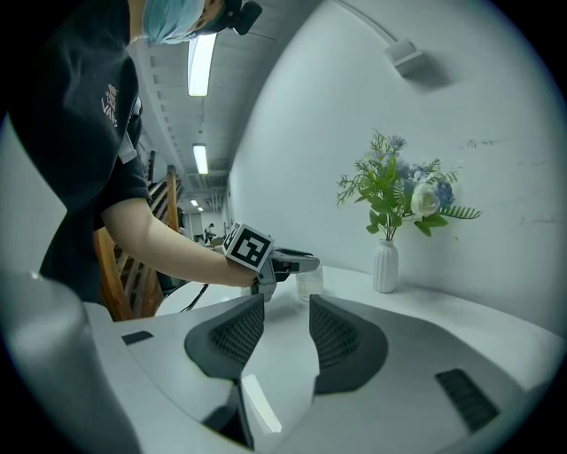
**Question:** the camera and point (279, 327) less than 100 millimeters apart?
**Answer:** No

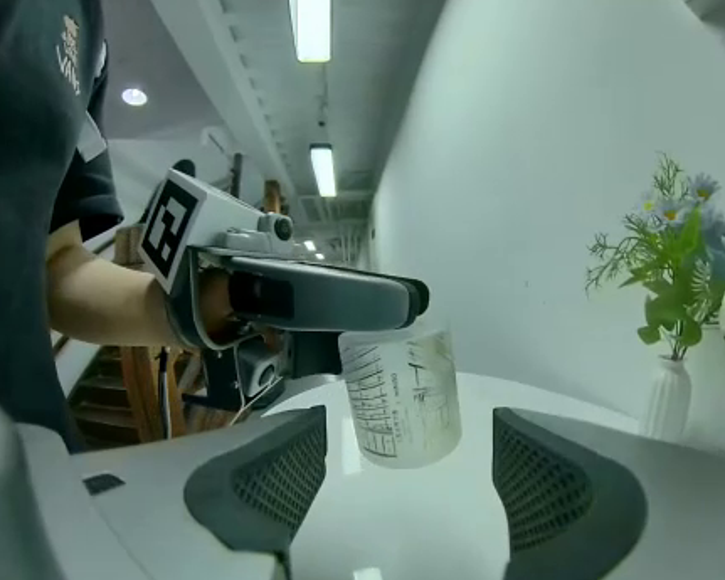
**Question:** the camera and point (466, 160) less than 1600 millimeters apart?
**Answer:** Yes

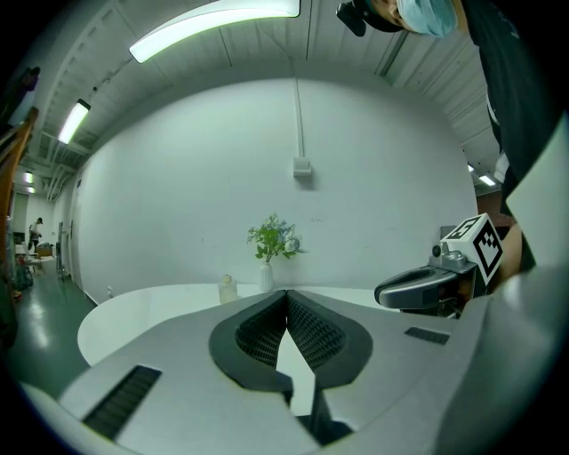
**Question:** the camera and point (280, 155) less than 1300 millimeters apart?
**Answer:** Yes

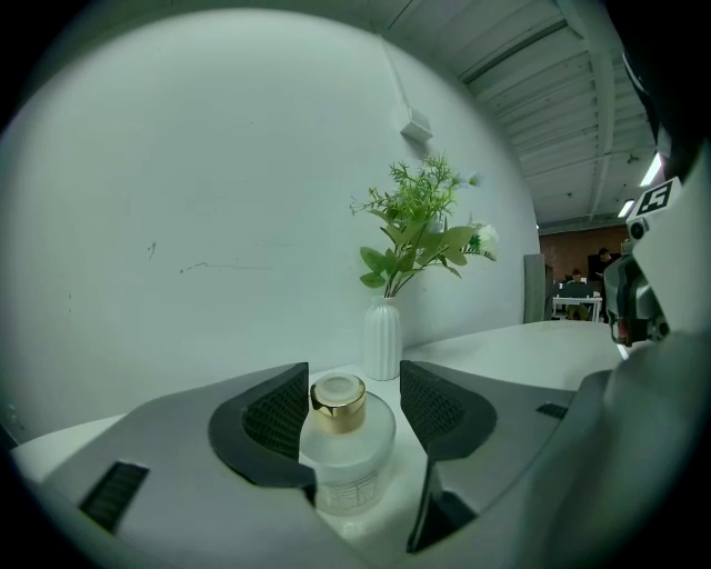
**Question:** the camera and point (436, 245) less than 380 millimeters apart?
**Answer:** Yes

